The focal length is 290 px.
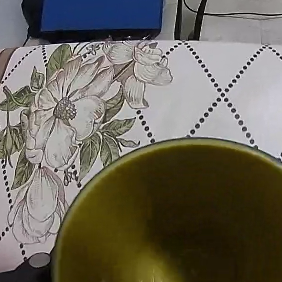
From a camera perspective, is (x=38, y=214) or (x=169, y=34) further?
(x=169, y=34)

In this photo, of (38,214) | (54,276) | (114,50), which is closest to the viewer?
(54,276)

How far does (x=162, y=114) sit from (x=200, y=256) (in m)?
0.10

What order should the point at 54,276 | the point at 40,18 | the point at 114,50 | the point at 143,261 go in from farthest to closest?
the point at 40,18
the point at 114,50
the point at 143,261
the point at 54,276

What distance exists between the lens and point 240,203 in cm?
9.8

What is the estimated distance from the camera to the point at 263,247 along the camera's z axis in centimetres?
9.8

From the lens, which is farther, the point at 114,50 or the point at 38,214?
the point at 114,50

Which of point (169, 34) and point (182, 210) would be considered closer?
point (182, 210)

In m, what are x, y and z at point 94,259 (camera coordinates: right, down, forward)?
(-0.017, 0.039, 0.092)

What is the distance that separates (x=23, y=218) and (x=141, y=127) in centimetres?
10.5

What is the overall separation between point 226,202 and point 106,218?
4.3cm

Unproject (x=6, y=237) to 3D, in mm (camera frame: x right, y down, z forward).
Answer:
(-98, 68, 185)

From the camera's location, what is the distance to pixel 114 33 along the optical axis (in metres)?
0.63

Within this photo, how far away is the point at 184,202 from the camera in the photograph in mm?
106

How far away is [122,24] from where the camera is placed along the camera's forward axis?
60.4cm

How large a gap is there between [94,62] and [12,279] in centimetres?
19.0

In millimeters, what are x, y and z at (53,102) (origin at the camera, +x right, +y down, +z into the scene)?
(-70, -29, 225)

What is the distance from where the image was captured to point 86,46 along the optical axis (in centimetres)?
24.4

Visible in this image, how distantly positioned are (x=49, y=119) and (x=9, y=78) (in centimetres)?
7.3

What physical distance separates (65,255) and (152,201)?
0.124 ft

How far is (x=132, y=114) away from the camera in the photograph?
0.21m

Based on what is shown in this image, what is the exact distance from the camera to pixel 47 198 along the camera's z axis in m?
0.19

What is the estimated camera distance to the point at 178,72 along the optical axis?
213 mm
